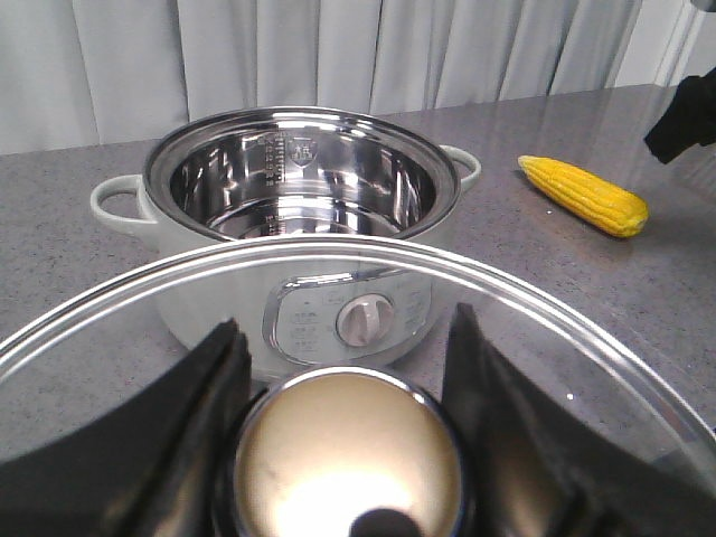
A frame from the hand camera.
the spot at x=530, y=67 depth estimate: 99.0 centimetres
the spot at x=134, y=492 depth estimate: 6.4 centimetres
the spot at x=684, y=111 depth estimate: 48.3 centimetres
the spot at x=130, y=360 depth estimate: 41.9 centimetres
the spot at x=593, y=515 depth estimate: 6.6 centimetres
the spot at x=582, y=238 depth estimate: 61.6 centimetres
